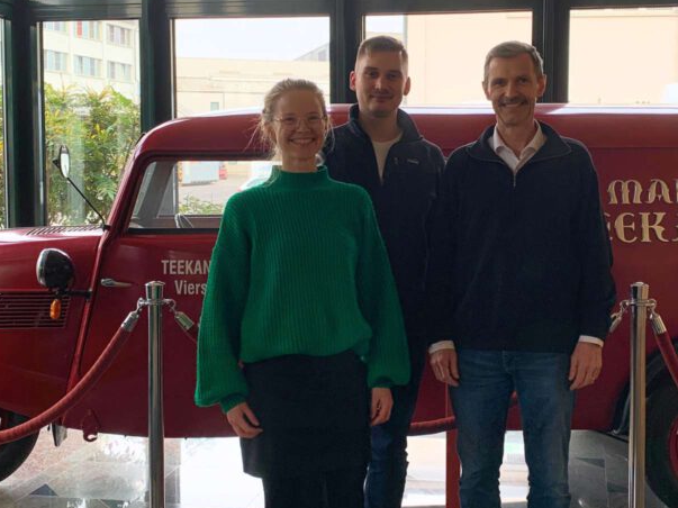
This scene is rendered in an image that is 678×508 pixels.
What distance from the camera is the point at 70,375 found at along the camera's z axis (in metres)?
4.14

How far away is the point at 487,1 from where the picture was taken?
6.19m

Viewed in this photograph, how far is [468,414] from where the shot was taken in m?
2.97

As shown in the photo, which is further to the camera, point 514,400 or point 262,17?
point 262,17

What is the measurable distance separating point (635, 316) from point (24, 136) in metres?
4.76

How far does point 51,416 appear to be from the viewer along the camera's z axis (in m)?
3.49

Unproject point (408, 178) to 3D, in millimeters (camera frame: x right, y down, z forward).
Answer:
(203, -221, 2958)

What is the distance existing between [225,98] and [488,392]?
4.13 metres

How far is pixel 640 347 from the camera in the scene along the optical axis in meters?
3.25

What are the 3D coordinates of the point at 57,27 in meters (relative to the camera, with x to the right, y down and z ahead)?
(-1.87, -1.51, 6.77)

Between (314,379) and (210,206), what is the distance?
6.48 feet

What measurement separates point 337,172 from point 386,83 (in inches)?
11.3

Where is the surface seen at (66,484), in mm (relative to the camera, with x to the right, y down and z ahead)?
(-1250, 1062, 4650)

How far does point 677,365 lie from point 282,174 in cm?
154

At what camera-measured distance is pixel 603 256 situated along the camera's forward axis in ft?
9.50

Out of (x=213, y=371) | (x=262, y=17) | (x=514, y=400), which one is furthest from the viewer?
(x=262, y=17)

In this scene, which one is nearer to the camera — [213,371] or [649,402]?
[213,371]

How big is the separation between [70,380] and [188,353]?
500 mm

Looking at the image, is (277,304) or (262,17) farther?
(262,17)

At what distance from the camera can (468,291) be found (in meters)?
2.91

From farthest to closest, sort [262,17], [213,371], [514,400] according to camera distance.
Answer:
[262,17], [514,400], [213,371]

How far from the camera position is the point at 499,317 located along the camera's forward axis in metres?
2.87

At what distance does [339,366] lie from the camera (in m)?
2.56
